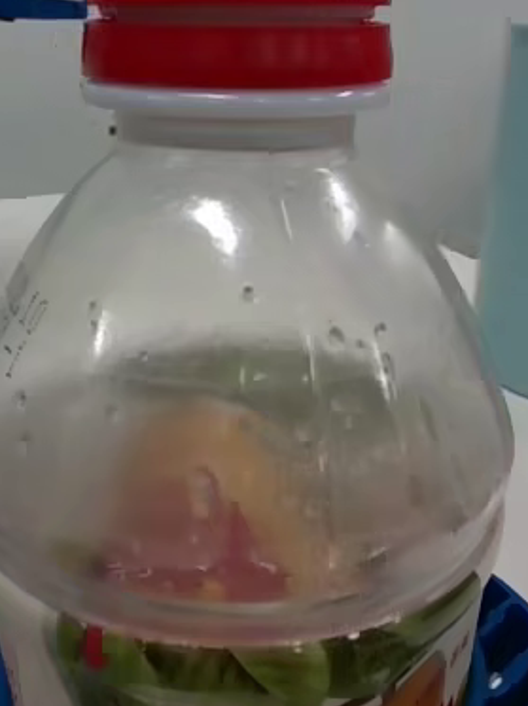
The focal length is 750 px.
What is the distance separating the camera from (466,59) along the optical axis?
173.5cm

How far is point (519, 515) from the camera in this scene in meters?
0.37

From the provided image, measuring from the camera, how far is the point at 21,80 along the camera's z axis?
1279mm

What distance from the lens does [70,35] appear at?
50.49 inches

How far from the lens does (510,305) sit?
47.5cm

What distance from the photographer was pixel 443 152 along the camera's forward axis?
5.993ft

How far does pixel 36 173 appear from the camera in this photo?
1.36m

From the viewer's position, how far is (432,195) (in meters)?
1.87

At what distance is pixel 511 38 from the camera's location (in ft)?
1.44
